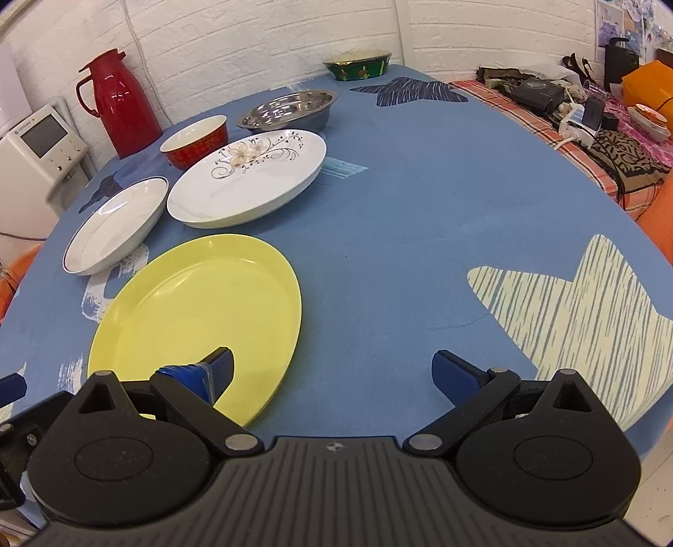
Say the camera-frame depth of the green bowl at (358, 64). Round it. The green bowl at (358, 64) lies at roughly 57 cm from the camera.
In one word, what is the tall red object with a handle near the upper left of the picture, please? Jug
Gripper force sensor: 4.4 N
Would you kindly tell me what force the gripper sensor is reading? The gripper force sensor is reading 4.4 N.
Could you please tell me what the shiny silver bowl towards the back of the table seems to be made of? It seems to be made of metal.
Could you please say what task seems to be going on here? The gripper seems to be handling or sorting the dishes on the table.
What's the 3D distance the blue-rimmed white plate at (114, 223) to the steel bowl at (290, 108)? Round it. The vector from the blue-rimmed white plate at (114, 223) to the steel bowl at (290, 108) has a length of 31 cm.
